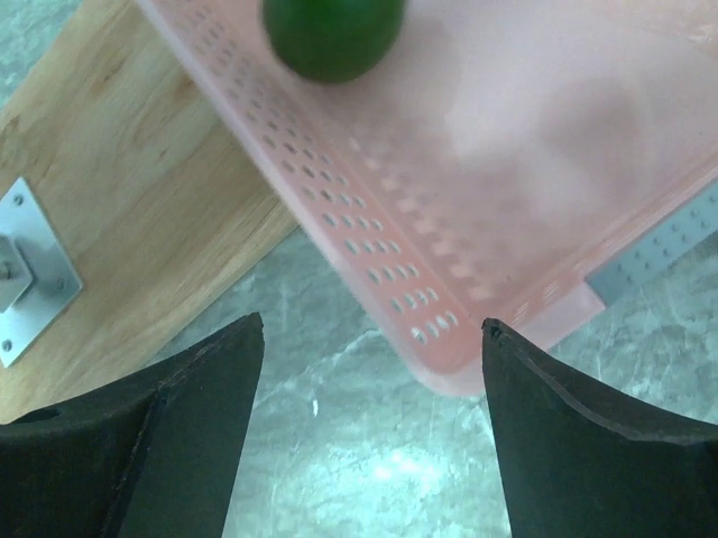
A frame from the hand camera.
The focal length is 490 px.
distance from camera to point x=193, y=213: 0.302 m
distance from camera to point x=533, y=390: 0.092 m
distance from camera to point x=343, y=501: 0.277 m
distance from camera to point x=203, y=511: 0.105 m
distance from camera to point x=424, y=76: 0.252 m
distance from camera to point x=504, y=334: 0.124 m
